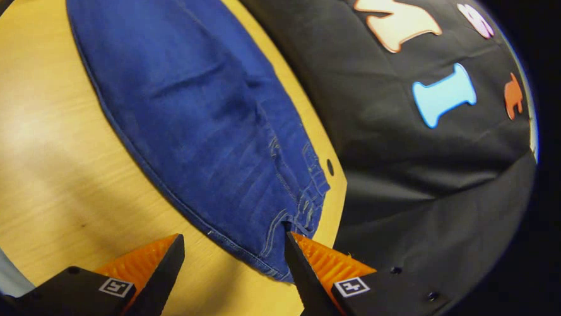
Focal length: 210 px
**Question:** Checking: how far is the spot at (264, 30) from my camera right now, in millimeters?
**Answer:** About 572 millimeters.

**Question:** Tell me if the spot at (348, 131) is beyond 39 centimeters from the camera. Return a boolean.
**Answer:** True

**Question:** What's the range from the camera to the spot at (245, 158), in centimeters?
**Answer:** About 24.3 centimeters.

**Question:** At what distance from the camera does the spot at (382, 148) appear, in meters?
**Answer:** About 0.666 meters.

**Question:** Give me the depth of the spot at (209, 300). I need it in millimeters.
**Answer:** About 139 millimeters.

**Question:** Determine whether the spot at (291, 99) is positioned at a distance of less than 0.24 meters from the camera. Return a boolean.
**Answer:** False

